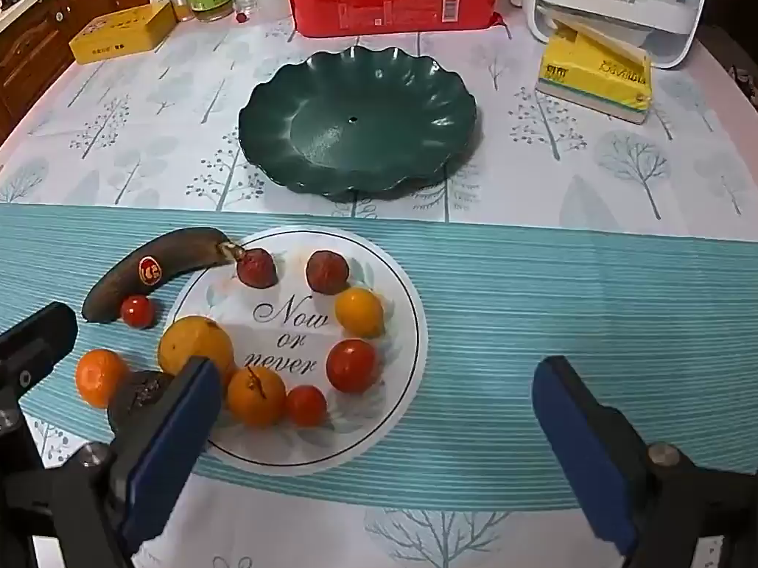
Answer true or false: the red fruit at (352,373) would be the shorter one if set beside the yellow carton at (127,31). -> true
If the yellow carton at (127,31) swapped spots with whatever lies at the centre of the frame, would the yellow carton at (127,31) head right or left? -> right
